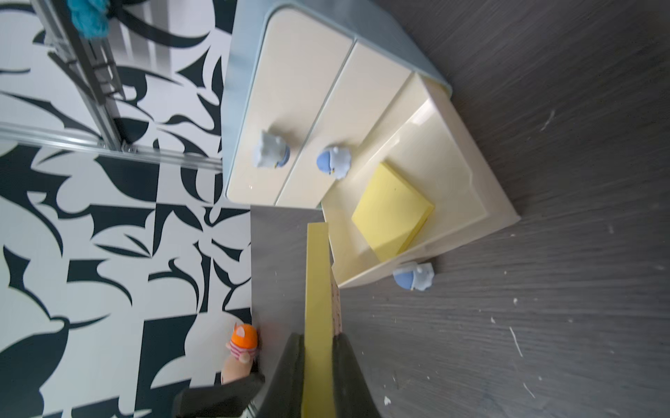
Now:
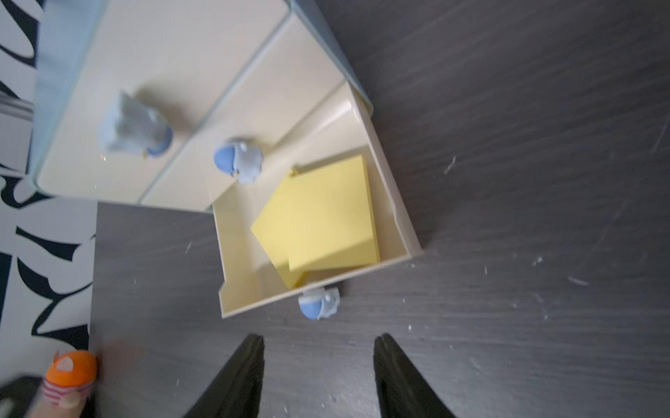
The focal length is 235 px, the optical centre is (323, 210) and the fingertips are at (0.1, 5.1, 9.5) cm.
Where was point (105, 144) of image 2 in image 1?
[256, 163]
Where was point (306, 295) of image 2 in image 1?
[398, 268]
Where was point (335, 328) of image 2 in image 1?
[434, 304]
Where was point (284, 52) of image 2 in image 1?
[355, 71]
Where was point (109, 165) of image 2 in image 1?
[258, 176]
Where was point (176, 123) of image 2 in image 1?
[291, 142]
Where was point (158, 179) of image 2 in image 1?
[285, 183]
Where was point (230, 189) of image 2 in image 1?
[332, 187]
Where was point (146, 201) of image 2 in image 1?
[278, 202]
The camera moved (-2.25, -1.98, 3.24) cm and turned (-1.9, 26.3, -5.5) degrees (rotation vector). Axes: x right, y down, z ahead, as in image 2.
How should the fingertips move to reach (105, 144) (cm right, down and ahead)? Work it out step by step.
Match in image 1: (256, 163)
Lens distortion: small
With the camera's turn undone = (256, 163) rotated by (1.9, -26.3, 5.5) degrees = (116, 125)
Parallax in y = 125 - 144 = -19 px
Pixels from centre = 125 - 210 = -85 px
Depth = (focal length · move down - pixels from centre · move ahead) / parallax = (235 · (-1.98) - (-85) · 3.24) / (-19) = (-465.3 - (-275.4)) / (-19) = -189.9 / (-19) = 10.0 cm
Right of the camera = (x - centre x) · depth / focal length = (105 - 323) · 10.0 / 235 = -9.3 cm
Down from the camera = (y - centre y) · depth / focal length = (144 - 210) · 10.0 / 235 = -2.8 cm
Offset = (right, down, depth) - fingertips = (-9.3, -2.8, 10.0) - (0.1, 5.1, 9.5) = (-9.4, -7.9, 0.5) cm
Would the fingertips close on that exact spot? no
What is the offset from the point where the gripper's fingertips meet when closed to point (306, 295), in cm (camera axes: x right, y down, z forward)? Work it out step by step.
Match in image 1: (398, 268)
Lens distortion: small
With the camera's turn undone = (398, 268) rotated by (1.9, -26.3, 5.5) degrees = (282, 259)
Parallax in y = 259 - 295 = -36 px
Pixels from centre = 259 - 210 = 49 px
Depth = (focal length · move down - pixels from centre · move ahead) / parallax = (235 · (-1.98) - 49 · 3.24) / (-36) = (-465.3 - 158.76) / (-36) = -624.06 / (-36) = 17.3 cm
Right of the camera ≈ -1.2 cm
Down from the camera ≈ 5.8 cm
Offset = (right, down, depth) - fingertips = (-1.2, 5.8, 17.3) - (0.1, 5.1, 9.5) = (-1.3, 0.7, 7.8) cm
Would the fingertips close on that exact spot? no
